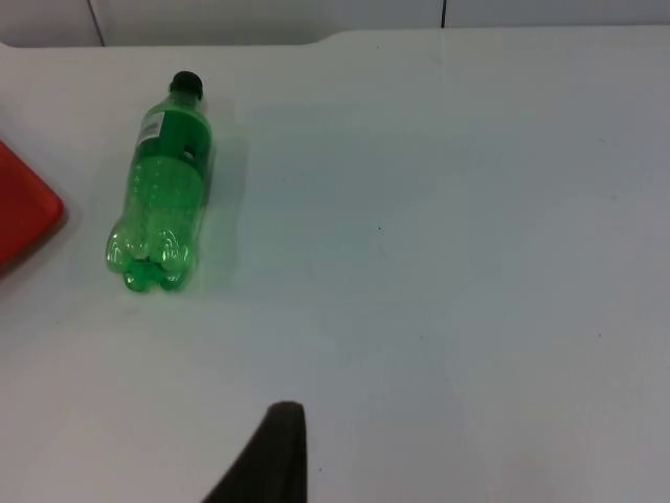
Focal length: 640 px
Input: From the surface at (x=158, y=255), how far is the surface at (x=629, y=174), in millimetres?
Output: 402 millimetres.
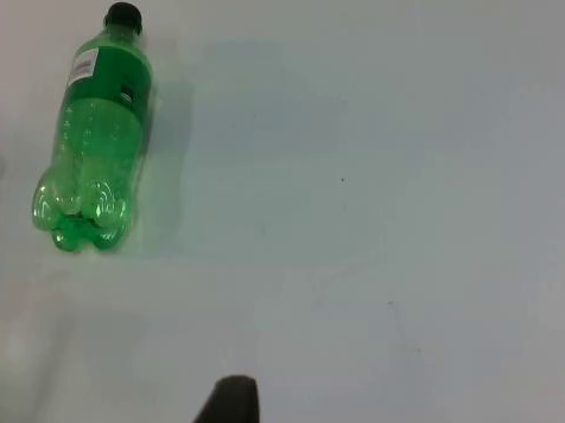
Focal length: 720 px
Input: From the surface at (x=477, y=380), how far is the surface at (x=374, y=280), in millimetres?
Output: 91 millimetres.
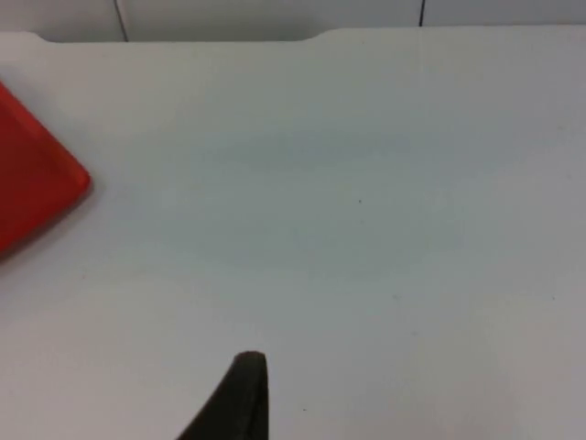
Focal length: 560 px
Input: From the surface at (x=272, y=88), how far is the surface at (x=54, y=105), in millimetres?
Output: 255 millimetres.
